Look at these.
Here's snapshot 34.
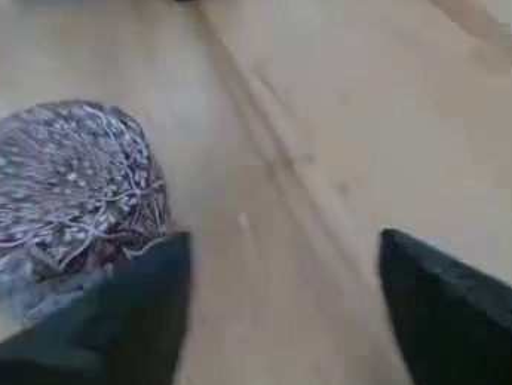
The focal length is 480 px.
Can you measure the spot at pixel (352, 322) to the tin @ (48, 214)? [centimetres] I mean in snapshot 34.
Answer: Around 8.1 cm, point to point.
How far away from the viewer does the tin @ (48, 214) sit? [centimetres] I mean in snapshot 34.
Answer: It's 10.7 cm away.
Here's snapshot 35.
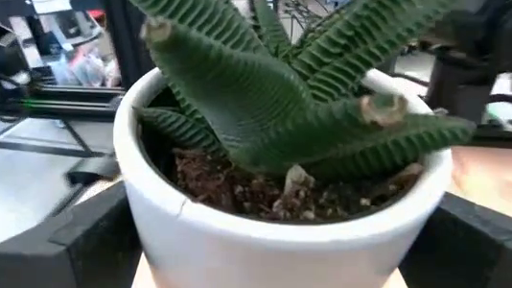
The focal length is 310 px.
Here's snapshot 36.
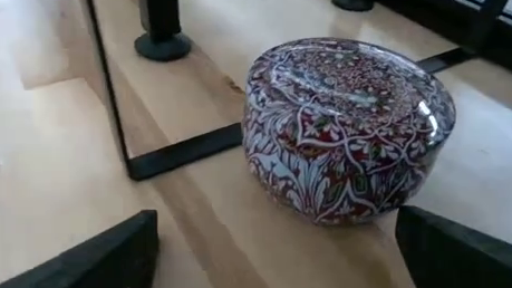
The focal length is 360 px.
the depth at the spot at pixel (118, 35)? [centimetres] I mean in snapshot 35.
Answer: The camera is 32.8 cm from the spot at pixel (118, 35).
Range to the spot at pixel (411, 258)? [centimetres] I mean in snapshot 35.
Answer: The depth is 8.5 cm.
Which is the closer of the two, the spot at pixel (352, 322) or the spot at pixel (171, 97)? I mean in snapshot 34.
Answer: The spot at pixel (352, 322) sits closer.
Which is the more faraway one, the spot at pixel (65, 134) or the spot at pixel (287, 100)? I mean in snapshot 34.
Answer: The spot at pixel (287, 100), I'd say.
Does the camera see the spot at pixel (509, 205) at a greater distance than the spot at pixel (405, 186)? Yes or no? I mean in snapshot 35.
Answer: Yes.
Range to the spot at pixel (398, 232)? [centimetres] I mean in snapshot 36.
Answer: 10.4 cm, roughly.
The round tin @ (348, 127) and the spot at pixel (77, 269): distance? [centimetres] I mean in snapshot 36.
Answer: Close to 6.8 cm.
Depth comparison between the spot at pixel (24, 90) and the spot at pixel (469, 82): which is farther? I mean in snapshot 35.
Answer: The spot at pixel (24, 90) lies farther out.
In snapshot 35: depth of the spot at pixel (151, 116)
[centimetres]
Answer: The camera is 7.8 cm from the spot at pixel (151, 116).
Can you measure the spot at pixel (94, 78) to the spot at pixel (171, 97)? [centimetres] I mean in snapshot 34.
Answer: It's about 4.1 cm.
